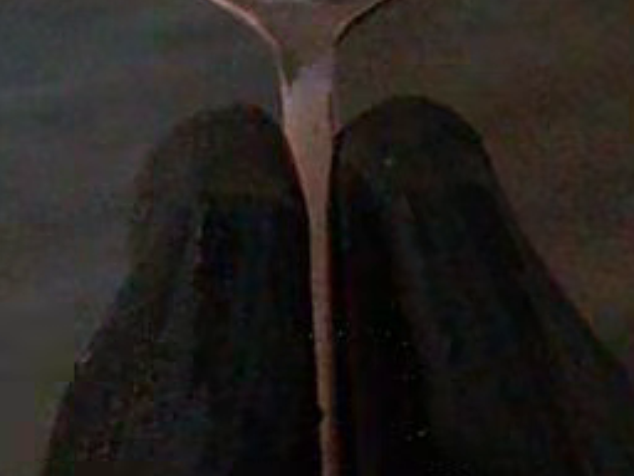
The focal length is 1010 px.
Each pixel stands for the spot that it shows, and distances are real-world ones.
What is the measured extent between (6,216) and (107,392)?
7.9cm

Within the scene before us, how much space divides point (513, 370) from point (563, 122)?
7.3 centimetres

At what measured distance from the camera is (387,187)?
8.0cm

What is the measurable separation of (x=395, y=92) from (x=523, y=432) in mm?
81

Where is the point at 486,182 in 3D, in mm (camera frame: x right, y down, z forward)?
(14, -5, 84)

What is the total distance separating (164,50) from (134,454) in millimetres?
102

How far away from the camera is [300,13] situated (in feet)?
0.381

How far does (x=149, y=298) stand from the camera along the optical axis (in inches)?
2.70

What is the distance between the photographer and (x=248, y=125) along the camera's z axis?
91mm

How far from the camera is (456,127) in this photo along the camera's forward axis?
0.095 metres

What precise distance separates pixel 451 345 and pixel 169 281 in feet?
0.063

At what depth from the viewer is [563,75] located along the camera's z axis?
137 millimetres

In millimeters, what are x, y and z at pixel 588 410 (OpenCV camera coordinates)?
(16, 10, 65)

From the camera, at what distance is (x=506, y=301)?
7.0 centimetres

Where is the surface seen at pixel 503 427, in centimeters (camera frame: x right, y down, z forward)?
(1.1, 1.1, 6.4)

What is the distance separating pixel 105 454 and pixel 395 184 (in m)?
0.031

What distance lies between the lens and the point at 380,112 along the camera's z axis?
0.320 ft

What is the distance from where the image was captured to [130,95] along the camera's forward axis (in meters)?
0.148
